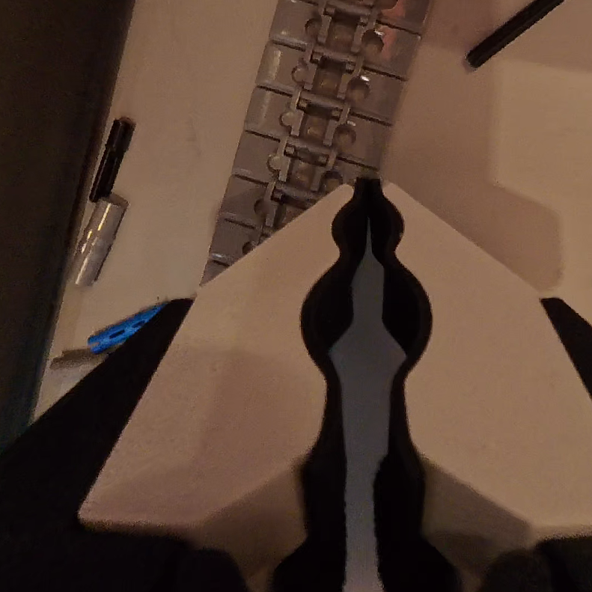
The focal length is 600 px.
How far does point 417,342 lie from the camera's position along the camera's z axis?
0.302 ft

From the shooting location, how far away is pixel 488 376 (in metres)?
0.08

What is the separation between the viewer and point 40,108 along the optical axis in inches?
6.06

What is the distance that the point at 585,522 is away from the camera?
0.06 m

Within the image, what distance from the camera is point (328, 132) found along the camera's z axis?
0.496ft

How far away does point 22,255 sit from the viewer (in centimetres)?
16.4

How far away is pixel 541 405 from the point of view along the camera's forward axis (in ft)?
0.25

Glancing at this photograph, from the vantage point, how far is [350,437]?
171 millimetres
